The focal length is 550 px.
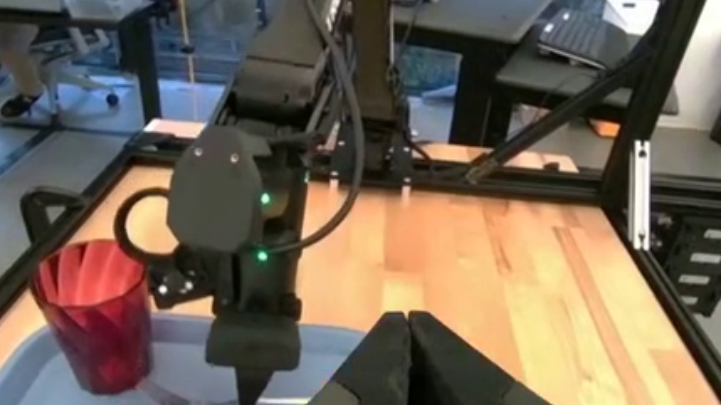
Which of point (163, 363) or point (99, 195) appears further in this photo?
point (99, 195)

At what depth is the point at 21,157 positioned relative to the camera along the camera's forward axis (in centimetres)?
251.9

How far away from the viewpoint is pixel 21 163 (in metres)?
2.456

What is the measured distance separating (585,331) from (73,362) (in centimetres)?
49.8

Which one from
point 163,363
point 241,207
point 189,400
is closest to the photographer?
point 241,207

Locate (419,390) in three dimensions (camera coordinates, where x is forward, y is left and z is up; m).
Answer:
(0.084, -0.009, -0.030)

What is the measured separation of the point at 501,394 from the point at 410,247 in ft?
2.030

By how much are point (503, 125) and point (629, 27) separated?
181.0 cm

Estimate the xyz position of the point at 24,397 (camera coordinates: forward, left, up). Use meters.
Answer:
(0.442, 0.285, -0.165)

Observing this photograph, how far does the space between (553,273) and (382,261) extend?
8.29 inches

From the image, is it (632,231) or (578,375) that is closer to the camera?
(578,375)

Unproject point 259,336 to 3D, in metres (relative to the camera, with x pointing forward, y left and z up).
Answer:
(0.348, 0.066, -0.088)

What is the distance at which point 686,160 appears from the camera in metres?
2.969

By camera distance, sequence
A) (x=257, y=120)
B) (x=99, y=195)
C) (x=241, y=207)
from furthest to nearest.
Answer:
1. (x=99, y=195)
2. (x=257, y=120)
3. (x=241, y=207)

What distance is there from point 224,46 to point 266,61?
3.422m

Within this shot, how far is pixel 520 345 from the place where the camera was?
1.800 feet

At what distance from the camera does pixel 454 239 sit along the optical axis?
709mm

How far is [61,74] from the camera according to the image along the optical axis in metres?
3.011

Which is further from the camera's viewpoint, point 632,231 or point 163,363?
point 632,231

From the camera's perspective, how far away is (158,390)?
454 millimetres

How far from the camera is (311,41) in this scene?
0.381 meters

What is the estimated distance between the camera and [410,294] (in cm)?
60.5

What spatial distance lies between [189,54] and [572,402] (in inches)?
124.02
